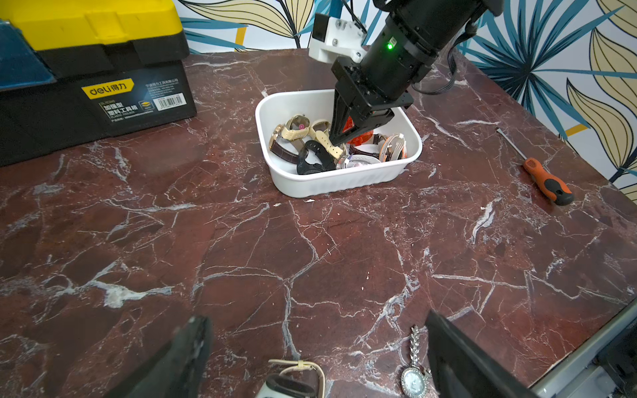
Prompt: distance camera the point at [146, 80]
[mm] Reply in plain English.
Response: In this image, the depth of the point at [146, 80] is roughly 309 millimeters.

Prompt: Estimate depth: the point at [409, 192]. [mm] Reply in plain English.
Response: Measured from the camera, the point at [409, 192] is 380 millimeters away.

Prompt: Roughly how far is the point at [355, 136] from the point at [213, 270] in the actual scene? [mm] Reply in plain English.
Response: The estimated distance from the point at [213, 270] to the point at [355, 136] is 237 millimeters.

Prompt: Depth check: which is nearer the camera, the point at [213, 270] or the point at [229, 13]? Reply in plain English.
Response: In this photo, of the point at [213, 270] and the point at [229, 13], the one closer to the camera is the point at [213, 270].

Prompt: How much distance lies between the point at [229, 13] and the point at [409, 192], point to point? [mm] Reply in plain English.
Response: In the real scene, the point at [229, 13] and the point at [409, 192] are separated by 521 millimeters, point to point.

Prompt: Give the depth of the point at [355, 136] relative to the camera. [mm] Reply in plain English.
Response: The camera is separated from the point at [355, 136] by 289 millimeters.

